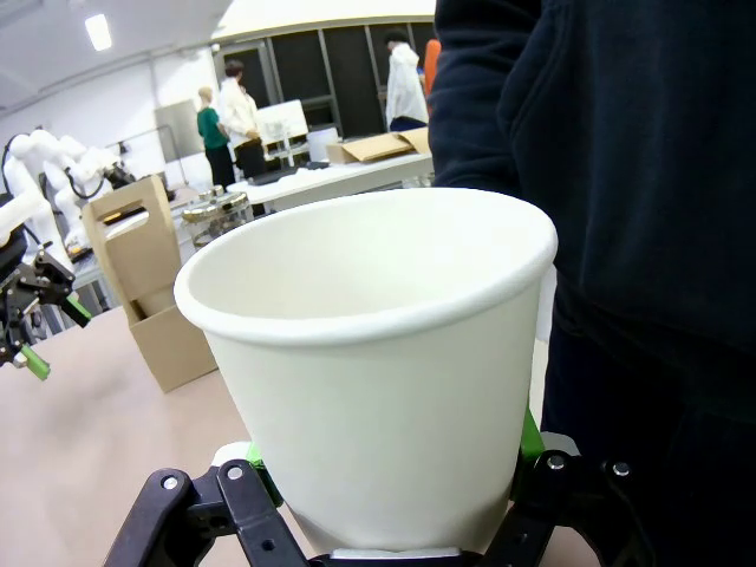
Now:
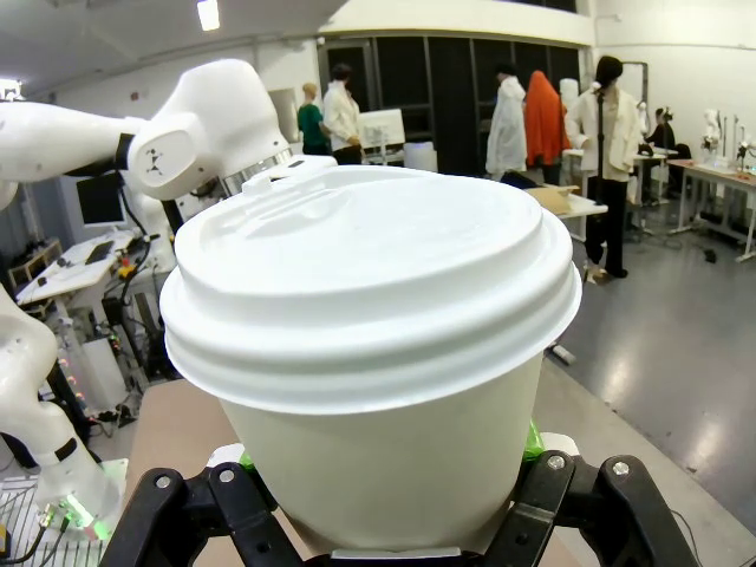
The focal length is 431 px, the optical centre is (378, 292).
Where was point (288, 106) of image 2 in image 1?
[190, 118]
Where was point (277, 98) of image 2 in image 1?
[178, 111]
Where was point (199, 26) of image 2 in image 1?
[91, 47]
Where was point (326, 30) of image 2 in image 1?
[219, 35]
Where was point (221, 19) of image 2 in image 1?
[112, 36]
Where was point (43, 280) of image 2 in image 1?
out of view
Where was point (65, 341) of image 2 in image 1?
out of view
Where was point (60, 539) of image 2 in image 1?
out of view
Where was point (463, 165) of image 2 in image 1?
hidden
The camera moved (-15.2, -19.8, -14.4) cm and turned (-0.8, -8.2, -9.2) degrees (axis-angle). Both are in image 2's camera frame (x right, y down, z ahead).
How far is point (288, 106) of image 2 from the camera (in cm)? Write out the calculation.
Same point in image 1: (190, 118)
Lens distortion: too large to triangulate
Estimated depth ~ 572.3 cm
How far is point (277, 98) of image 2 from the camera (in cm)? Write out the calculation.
Same point in image 1: (178, 111)
Lens distortion: too large to triangulate
Estimated depth ~ 566.2 cm
